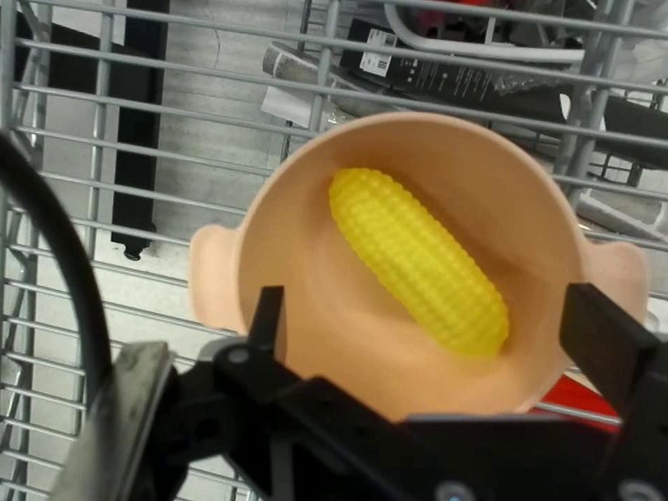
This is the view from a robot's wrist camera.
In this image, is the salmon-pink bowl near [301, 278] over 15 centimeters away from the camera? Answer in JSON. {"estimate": true}
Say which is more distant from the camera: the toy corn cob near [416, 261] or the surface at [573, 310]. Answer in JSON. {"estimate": "toy corn cob near [416, 261]"}
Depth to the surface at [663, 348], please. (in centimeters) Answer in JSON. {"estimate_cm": 11.2}
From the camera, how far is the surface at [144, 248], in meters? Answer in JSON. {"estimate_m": 0.937}
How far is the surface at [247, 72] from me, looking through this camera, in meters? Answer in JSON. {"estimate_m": 0.884}
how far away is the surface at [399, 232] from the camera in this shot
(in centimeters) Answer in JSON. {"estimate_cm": 18.8}
